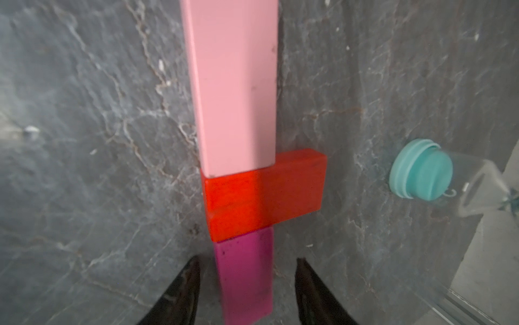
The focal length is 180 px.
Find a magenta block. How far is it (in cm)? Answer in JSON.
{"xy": [244, 275], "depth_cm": 9.0}
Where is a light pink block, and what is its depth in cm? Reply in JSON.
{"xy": [235, 84], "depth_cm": 6.2}
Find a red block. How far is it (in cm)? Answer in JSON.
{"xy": [263, 194], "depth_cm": 7.9}
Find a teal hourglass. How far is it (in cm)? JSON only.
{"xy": [421, 168], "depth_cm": 12.2}
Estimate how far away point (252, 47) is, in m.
0.06
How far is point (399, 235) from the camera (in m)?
0.17
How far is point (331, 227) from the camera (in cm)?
13.0
